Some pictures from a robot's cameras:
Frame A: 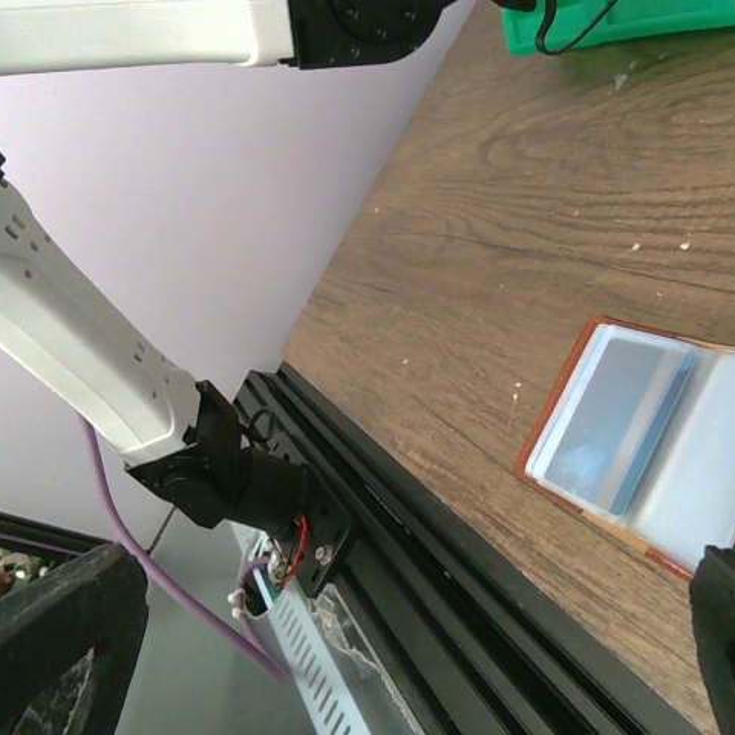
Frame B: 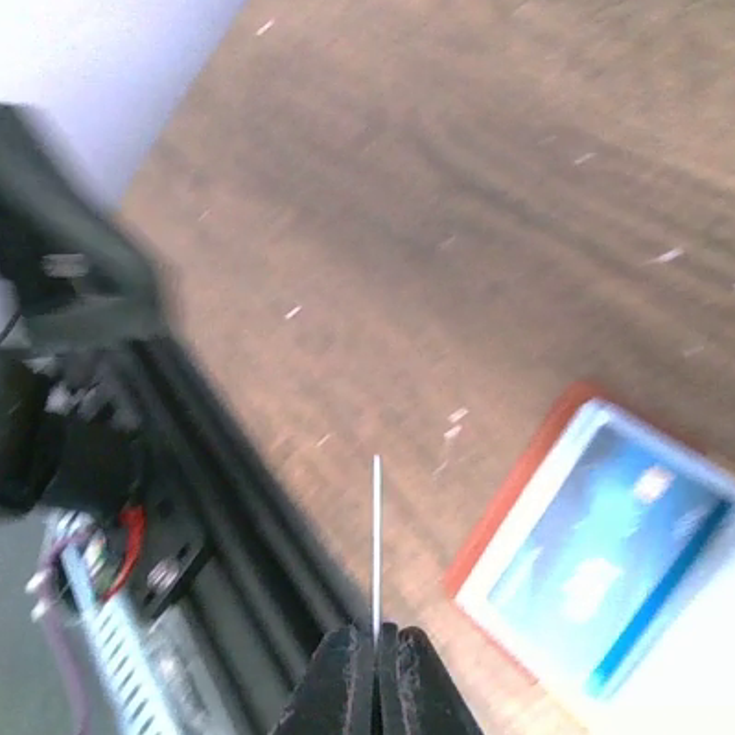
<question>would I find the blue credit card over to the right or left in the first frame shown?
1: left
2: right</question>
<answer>2</answer>
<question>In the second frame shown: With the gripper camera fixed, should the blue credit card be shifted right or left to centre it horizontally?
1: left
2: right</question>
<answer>1</answer>
